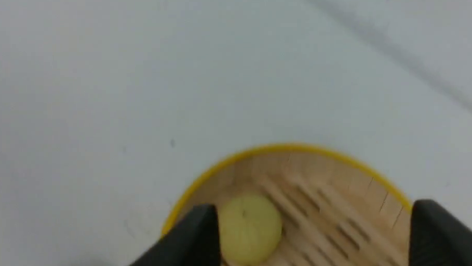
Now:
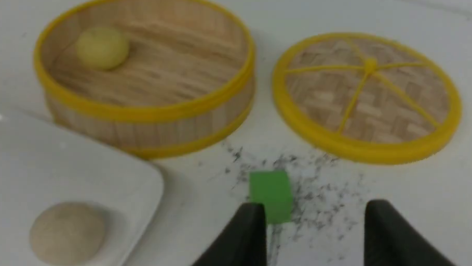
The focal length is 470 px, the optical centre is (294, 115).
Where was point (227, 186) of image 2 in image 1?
out of view
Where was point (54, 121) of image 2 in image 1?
out of view
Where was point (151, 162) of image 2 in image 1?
out of view
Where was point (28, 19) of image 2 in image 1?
[184, 119]
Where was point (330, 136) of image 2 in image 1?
out of view
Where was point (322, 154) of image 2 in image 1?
out of view
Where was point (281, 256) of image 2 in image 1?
out of view
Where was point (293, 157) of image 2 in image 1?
out of view
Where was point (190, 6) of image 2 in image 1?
[371, 184]
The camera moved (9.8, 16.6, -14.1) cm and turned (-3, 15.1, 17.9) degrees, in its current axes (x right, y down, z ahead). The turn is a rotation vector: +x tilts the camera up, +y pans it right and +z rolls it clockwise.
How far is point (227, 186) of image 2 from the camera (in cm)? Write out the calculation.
Same point in image 1: out of view, so can't triangulate
Estimated depth ≈ 44.8 cm
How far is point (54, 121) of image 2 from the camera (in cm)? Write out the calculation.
Same point in image 1: out of view, so can't triangulate
Estimated depth ≈ 48.7 cm
